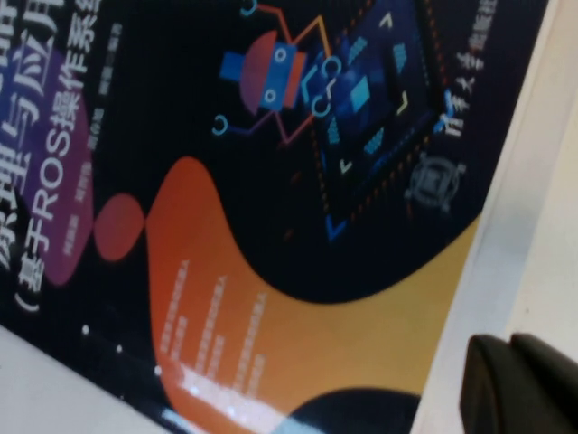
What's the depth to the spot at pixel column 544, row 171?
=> 15.9 centimetres
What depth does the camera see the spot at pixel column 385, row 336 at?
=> 17.8 centimetres
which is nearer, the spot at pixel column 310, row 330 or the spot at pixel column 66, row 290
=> the spot at pixel column 310, row 330
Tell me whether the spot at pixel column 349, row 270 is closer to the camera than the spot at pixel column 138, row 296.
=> yes
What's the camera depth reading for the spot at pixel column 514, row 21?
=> 16.1 centimetres
